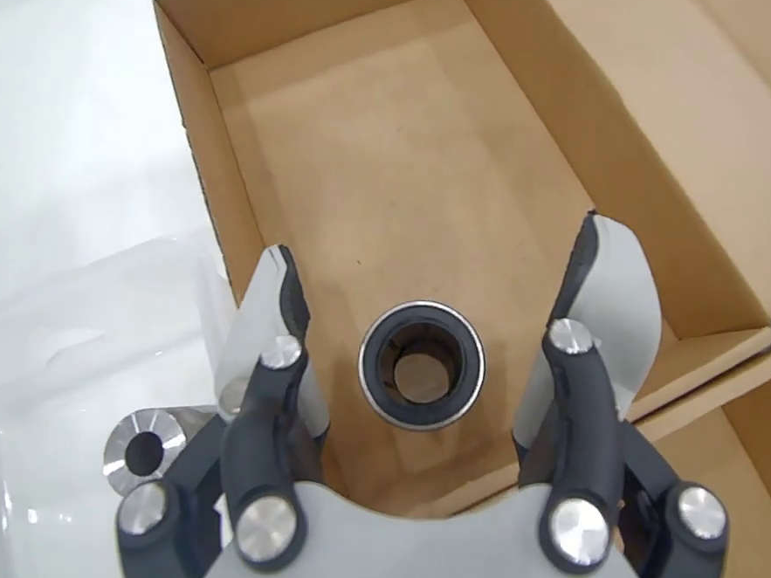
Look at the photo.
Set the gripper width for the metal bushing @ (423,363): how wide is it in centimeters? 5 centimeters.
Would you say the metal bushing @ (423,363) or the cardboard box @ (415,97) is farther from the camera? The cardboard box.
